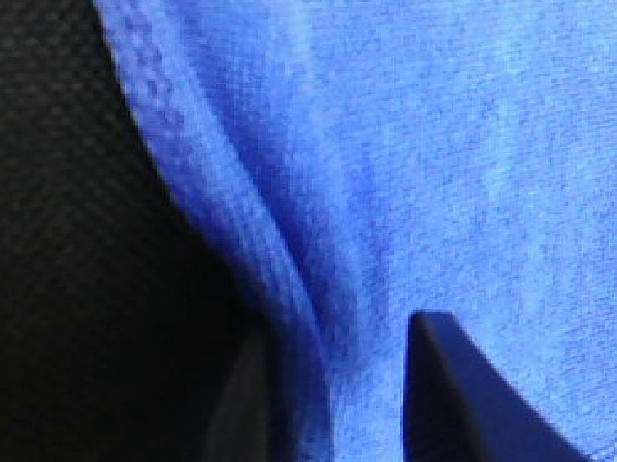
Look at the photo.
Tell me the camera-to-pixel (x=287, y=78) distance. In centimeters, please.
11.0 centimeters
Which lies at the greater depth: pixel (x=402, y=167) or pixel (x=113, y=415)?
pixel (x=402, y=167)
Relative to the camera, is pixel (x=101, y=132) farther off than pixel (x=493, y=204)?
no
